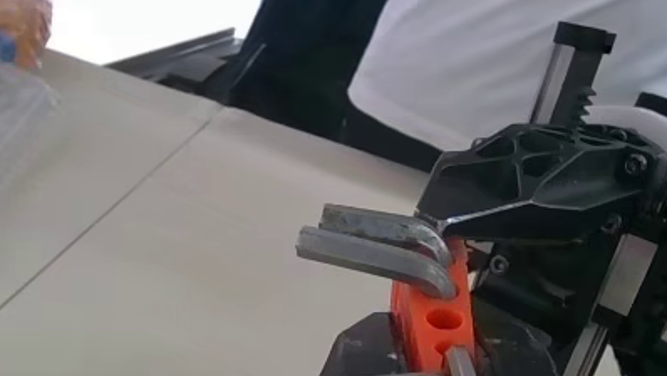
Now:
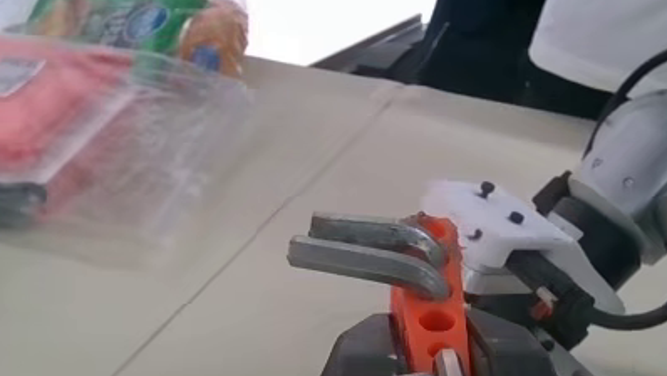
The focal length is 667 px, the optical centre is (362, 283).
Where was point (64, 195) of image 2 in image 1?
out of view
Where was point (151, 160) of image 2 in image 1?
out of view
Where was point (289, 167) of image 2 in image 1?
[95, 183]
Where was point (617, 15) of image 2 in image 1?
[435, 71]
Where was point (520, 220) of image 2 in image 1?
moved
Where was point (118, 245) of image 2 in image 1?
out of view
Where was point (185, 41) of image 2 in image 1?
out of view
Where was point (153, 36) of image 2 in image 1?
out of view
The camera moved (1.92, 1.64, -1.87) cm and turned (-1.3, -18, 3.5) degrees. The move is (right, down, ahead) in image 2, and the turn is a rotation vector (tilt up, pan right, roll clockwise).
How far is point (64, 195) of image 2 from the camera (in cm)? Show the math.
In image 1: out of view, so can't triangulate
Depth by eye ~ 43.9 cm
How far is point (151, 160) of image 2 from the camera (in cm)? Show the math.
In image 1: out of view, so can't triangulate
Depth by eye ~ 48.0 cm
